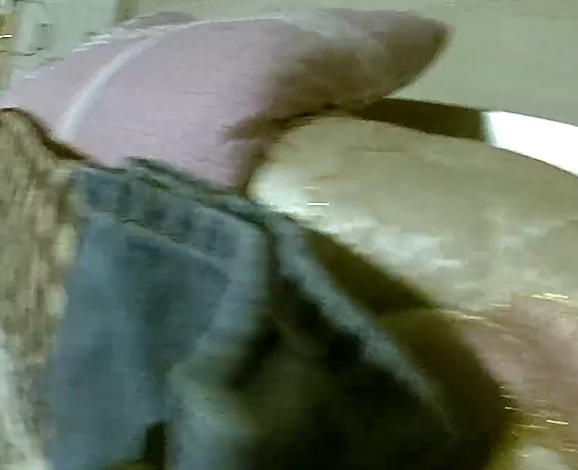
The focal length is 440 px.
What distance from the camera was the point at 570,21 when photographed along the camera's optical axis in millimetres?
457

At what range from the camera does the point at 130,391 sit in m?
0.127

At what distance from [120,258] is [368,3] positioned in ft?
2.485

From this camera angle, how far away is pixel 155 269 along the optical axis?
11.8 cm

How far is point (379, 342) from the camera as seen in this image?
0.248ft

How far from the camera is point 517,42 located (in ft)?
1.710

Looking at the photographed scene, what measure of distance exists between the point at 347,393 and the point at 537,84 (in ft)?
1.917

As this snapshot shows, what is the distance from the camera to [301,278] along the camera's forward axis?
3.34 inches

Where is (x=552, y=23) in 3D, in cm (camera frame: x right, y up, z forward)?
(36.8, 29.5, 47.8)

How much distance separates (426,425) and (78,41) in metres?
1.585

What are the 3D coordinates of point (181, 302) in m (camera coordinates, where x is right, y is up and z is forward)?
(-0.028, -0.018, 0.114)

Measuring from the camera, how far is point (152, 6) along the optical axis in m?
1.371

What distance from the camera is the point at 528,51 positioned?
0.510m

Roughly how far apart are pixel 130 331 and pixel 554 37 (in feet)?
2.036

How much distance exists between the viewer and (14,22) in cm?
115.7

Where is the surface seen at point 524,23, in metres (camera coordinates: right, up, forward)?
(0.339, 0.301, 0.510)
